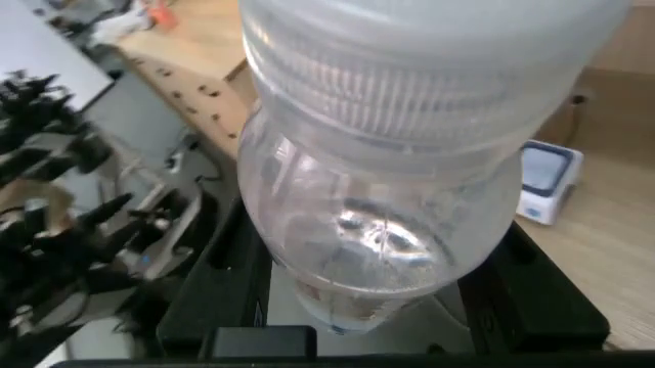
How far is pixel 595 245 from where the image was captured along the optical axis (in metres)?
0.504

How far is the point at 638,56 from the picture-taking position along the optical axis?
590mm

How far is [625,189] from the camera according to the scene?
0.530 m

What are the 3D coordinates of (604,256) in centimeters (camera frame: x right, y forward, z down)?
(40.8, 49.2, 10.8)

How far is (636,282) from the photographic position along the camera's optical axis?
45.9 centimetres

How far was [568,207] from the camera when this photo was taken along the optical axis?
55.3 cm

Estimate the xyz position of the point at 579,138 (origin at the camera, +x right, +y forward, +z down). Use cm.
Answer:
(46.4, 61.4, -8.2)

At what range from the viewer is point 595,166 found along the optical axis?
57.2 cm

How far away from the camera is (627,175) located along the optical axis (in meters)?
0.541

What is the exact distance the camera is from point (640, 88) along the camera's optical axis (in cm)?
61.7

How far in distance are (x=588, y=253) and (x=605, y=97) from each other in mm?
333

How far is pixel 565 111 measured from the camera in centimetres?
64.6

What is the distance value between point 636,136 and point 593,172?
0.318 ft

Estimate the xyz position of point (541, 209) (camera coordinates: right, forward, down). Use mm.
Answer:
(330, 515, 40)

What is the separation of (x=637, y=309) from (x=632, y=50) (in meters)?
0.443
